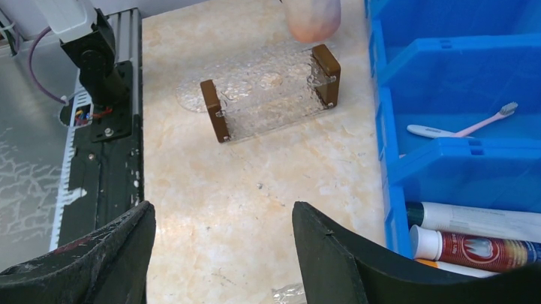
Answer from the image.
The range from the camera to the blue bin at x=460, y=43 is 375 mm.
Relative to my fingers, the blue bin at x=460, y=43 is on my right.
